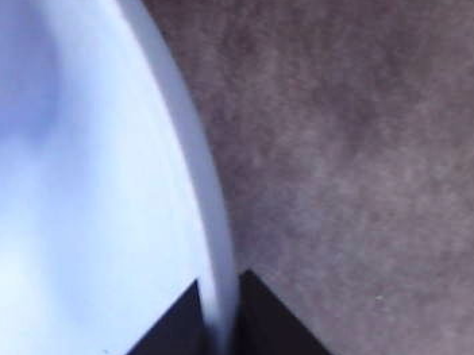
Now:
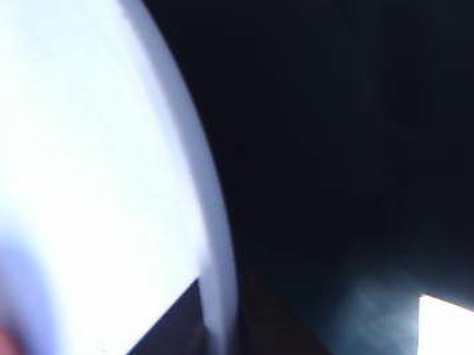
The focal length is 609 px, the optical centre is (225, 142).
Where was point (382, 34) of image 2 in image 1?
out of view
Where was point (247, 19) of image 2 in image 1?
out of view
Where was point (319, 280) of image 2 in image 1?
out of view
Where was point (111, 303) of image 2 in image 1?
out of view
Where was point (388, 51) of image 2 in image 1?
out of view
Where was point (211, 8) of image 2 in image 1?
out of view
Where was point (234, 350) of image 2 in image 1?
on the gripper
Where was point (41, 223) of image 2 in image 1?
out of view
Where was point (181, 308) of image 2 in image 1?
on the gripper
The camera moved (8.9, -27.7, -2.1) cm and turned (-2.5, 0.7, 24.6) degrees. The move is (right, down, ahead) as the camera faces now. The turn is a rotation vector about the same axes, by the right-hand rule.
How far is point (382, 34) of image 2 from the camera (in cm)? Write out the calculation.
Match in image 1: out of view, so can't triangulate
Depth by eye ~ 11.2 cm
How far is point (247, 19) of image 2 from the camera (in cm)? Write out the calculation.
Match in image 1: out of view, so can't triangulate
Depth by eye ~ 12.5 cm
